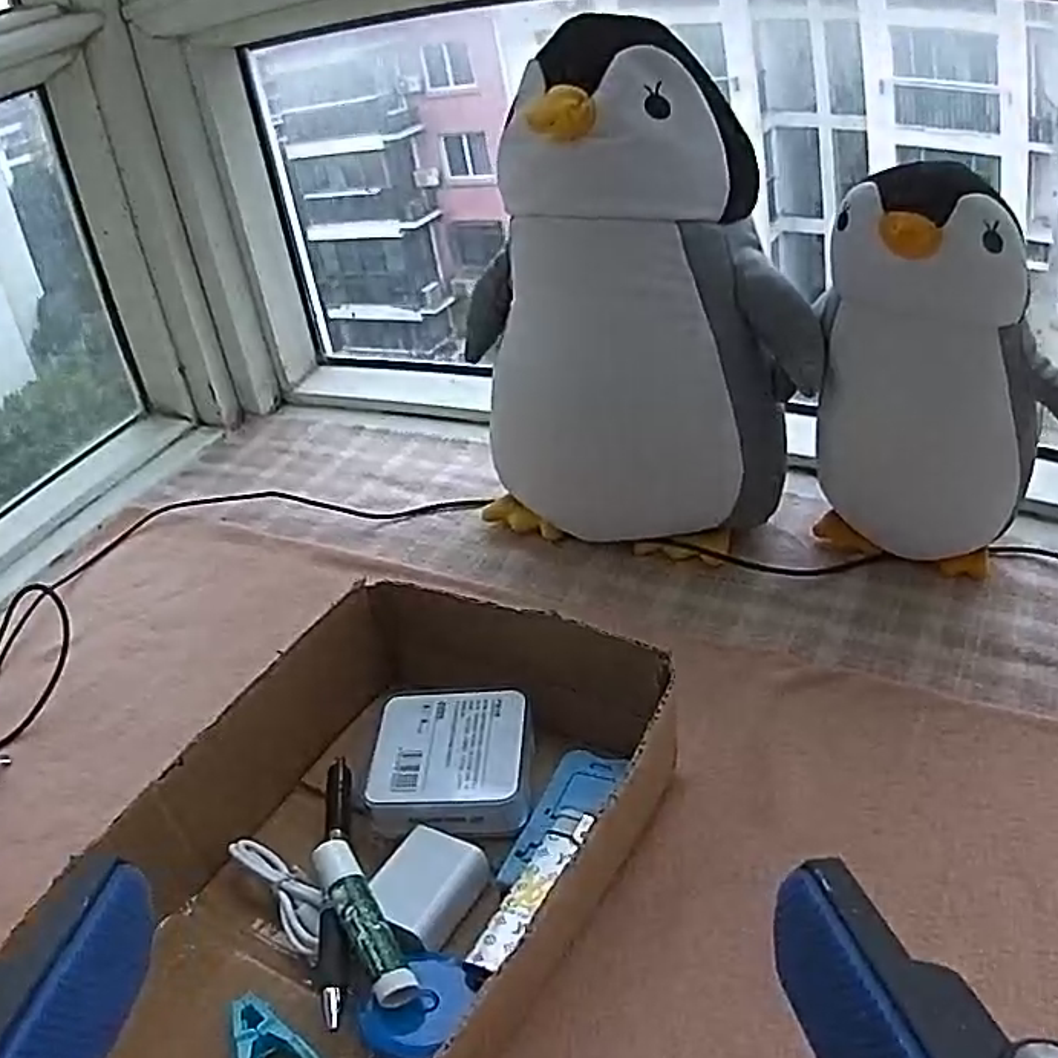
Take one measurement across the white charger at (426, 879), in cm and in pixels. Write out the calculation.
True size ≈ 3.9 cm
Opposite edges: (390, 854), (469, 909)
Size in pixels = √((469 - 390)² + (909 - 854)²) = 96 px
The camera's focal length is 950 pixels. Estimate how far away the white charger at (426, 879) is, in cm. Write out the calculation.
Distance from the camera = focal length · true size / size in pixels = 950 · 3.9 / 96 = 38.6 cm
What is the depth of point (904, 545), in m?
0.481
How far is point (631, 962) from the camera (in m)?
0.341
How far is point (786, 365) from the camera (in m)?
0.470
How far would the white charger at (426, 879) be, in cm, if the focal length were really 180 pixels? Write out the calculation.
Distance from the camera = focal length · true size / size in pixels = 180 · 3.9 / 96 = 7.3 cm
